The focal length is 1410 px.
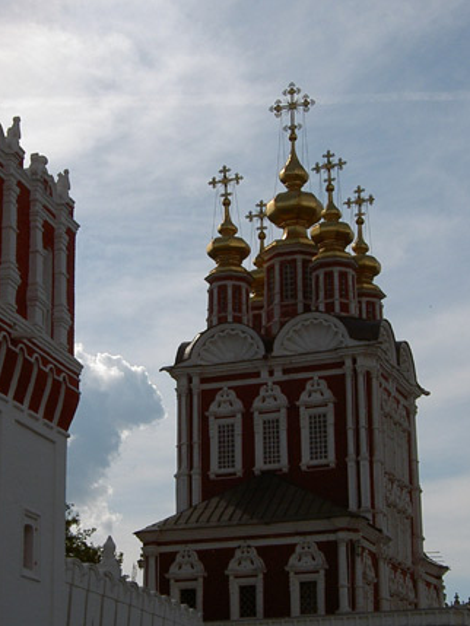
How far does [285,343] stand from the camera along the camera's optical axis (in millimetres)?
52483

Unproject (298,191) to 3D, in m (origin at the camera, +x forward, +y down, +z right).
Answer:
(59.21, -5.07, 2.66)

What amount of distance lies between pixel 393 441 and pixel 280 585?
896 cm

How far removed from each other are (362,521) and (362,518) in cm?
18

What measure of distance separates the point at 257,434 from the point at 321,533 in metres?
5.93

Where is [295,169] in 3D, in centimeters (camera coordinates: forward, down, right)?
(5929, -599, 254)

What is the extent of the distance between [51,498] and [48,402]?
1.91m

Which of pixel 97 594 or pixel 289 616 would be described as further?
pixel 289 616

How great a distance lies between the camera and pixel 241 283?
57678 millimetres

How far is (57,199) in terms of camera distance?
95.7ft

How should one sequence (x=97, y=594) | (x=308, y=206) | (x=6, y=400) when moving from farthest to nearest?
(x=308, y=206)
(x=97, y=594)
(x=6, y=400)

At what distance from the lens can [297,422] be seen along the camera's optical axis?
51605 mm

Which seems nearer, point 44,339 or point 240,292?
point 44,339

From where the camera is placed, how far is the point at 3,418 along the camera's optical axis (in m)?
25.8

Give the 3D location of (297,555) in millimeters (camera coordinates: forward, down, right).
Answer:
(47343, 8164, 2091)

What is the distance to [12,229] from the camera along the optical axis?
86.8ft

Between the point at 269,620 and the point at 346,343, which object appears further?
the point at 346,343

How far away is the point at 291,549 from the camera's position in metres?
47.6

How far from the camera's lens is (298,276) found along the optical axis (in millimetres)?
57056

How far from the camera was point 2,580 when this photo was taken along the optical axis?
25.0 metres

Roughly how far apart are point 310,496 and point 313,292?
1013 cm

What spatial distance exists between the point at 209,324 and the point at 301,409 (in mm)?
7257

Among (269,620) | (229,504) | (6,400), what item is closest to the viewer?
(6,400)
